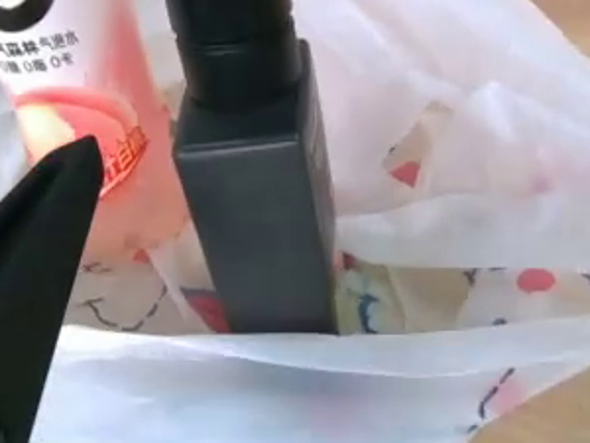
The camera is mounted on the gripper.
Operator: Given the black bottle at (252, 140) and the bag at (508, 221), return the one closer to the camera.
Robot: black bottle
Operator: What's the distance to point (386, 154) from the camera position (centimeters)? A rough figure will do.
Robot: 26
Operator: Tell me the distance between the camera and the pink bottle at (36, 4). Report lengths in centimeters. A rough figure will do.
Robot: 20
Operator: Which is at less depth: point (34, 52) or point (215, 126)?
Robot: point (215, 126)
